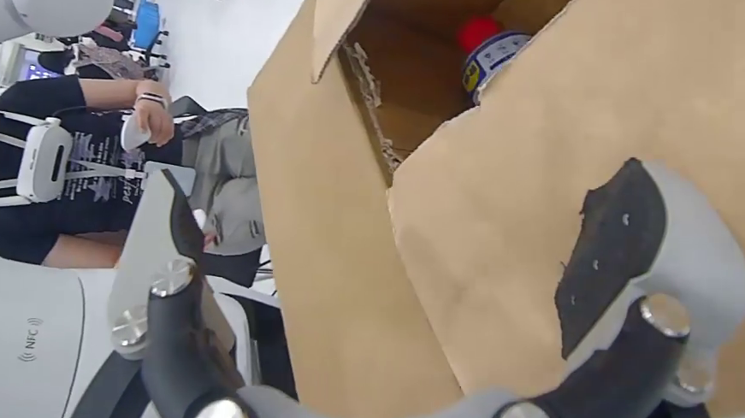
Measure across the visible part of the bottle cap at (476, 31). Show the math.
Physical size ≈ 3.3 cm
Endpoints: (459, 44), (493, 19)
Apparent size = √((493 - 459)² + (44 - 19)²) = 42 px
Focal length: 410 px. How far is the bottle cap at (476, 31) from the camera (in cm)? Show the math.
Depth = focal length · physical size / apparent size = 410 · 3.3 / 42 = 32.2 cm
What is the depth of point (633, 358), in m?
0.07
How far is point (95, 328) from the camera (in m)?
0.37
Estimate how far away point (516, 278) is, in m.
0.14
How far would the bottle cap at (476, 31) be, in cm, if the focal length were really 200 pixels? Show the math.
Depth = focal length · physical size / apparent size = 200 · 3.3 / 42 = 15.7 cm
